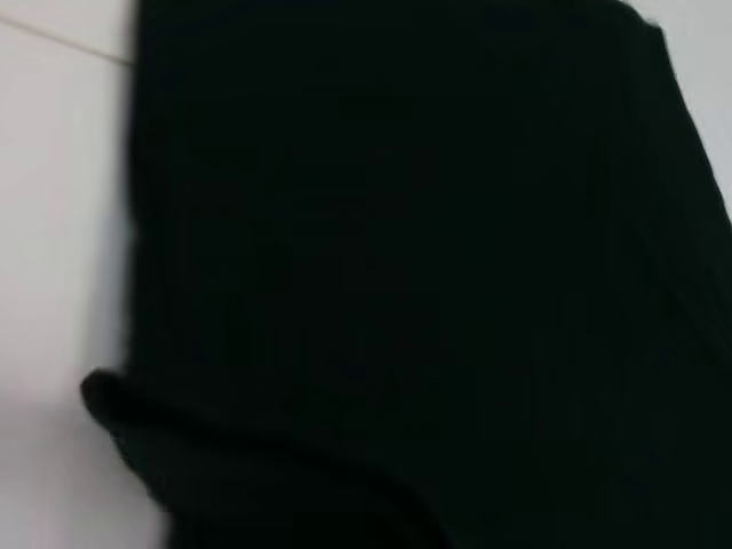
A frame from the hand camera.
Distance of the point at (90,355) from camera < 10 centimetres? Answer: no
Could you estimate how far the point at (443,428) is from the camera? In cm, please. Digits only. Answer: 32.0
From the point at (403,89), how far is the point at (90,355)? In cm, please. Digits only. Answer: 25.1
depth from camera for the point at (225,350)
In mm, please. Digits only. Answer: 279
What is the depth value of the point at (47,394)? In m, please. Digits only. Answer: 0.238
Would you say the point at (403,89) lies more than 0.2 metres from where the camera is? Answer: yes
